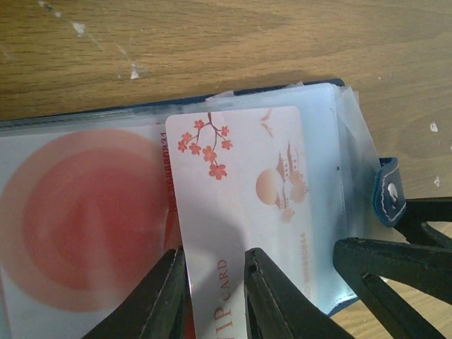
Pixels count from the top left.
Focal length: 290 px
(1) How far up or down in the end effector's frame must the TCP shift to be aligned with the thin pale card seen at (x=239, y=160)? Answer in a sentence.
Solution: In the gripper's own frame, the vertical correction needed to align with the thin pale card seen at (x=239, y=160) is 33 mm up.
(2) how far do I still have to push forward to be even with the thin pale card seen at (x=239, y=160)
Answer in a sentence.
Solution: Ignoring sideways offset, the thin pale card seen at (x=239, y=160) is ahead of the fingertips along the approach axis by 13 mm.
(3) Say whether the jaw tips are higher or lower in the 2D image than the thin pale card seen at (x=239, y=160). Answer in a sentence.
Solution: In the 2D image, the jaw tips appear lower than the thin pale card seen at (x=239, y=160).
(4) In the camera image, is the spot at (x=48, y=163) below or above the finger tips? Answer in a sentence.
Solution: The spot at (x=48, y=163) appears above the finger tips in the camera image.
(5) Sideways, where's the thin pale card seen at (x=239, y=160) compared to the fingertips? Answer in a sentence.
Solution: The horizontal offset in the image from the tool tip to the thin pale card seen at (x=239, y=160) is 8 mm to the right.
